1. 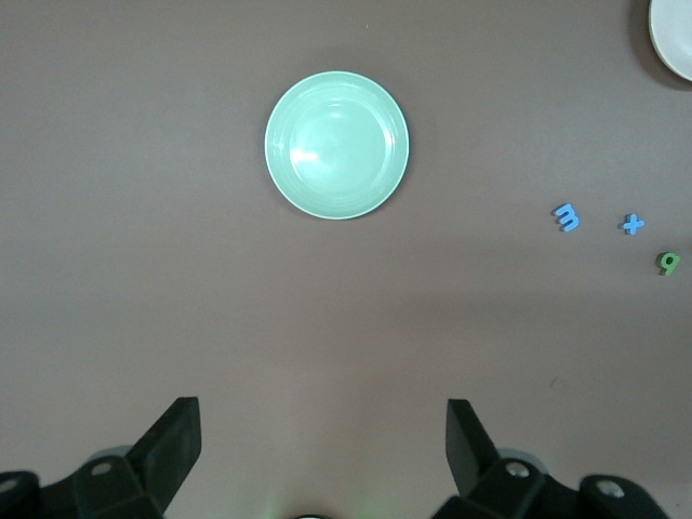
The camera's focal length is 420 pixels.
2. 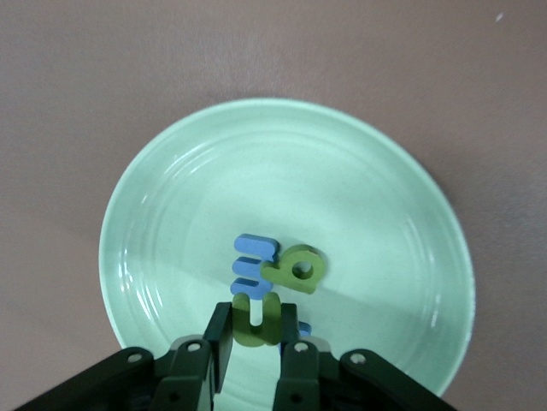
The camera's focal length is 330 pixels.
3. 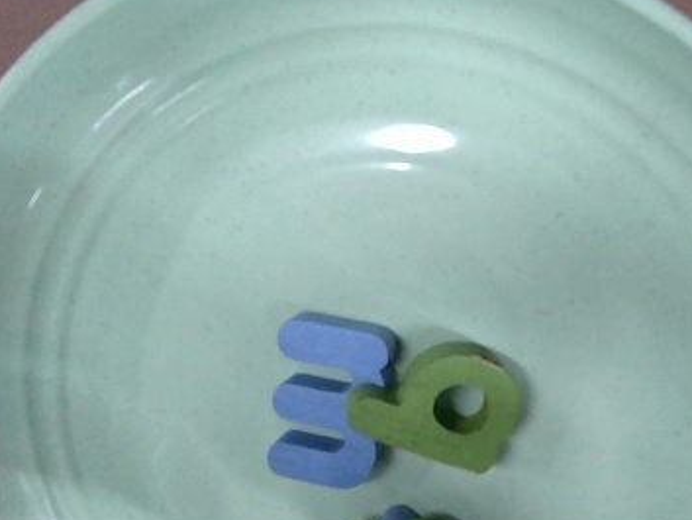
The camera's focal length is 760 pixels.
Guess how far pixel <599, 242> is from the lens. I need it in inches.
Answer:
Roughly 5.8 in.
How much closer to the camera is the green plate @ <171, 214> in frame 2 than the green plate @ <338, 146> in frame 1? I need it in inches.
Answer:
15.9 in.
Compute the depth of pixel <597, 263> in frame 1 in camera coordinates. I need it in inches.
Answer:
Roughly 24.7 in.
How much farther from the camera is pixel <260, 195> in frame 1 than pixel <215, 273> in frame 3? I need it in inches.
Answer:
17.5 in.
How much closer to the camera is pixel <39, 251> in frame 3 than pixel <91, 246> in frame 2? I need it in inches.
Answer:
2.0 in.
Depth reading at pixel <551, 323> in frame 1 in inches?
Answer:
Roughly 25.3 in.
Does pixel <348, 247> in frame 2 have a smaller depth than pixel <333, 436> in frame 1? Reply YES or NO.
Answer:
YES.
